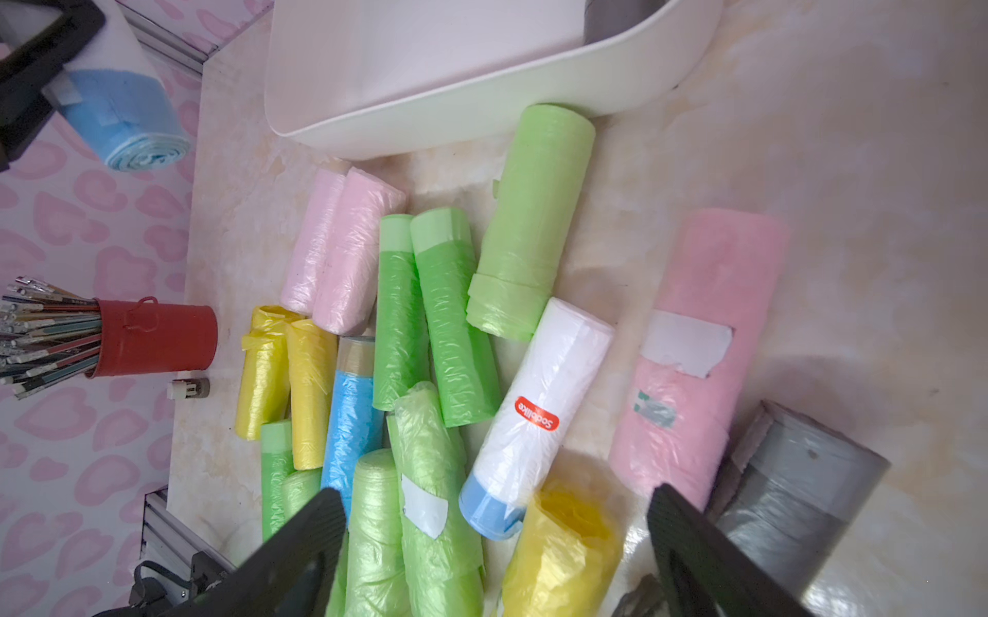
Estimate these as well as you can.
[request] In the gripper's frame of reference, is the pink roll near x=728, y=253 up or down from the jaws' axis, and how much (inches)?
[reply] up 1.6 inches
[request] Work out how far left or right the pink roll near x=728, y=253 is from the claw. Answer in inches.
[reply] right 4.1 inches
[request] 20 inches forward along the gripper axis — would that still leave it short of the yellow roll near x=310, y=341? True or false?
[reply] false
[request] Which way to the yellow roll near x=310, y=341 from the tool tip, left or right?
[reply] left
[request] Distance the end effector must still advance to draw even with the pink roll near x=728, y=253 (inches)?
[reply] approximately 3.3 inches
